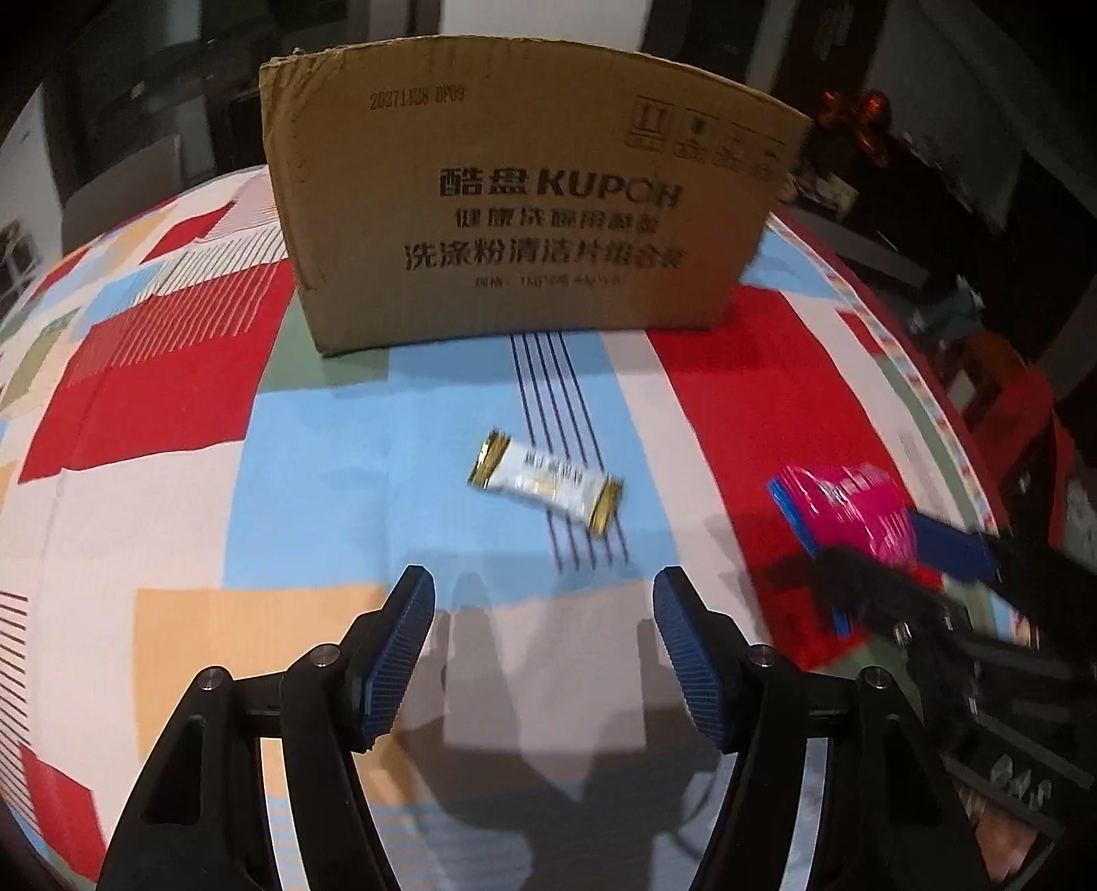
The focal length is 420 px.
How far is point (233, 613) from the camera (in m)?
0.12
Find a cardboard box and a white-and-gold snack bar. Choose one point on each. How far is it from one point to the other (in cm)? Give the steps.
Cardboard box: at (528, 199), depth ≈ 14.6 cm
White-and-gold snack bar: at (547, 484), depth ≈ 16.1 cm
Offset in the image plane ≈ 11.5 cm
Depth offset = 16.1 - 14.6 = 1.5 cm
Straight-line distance = √(offset in the image plane² + depth offset²) = √(11.5² + 1.5²) = 11.6 cm
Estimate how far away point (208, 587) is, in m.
0.13
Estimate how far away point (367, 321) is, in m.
0.18
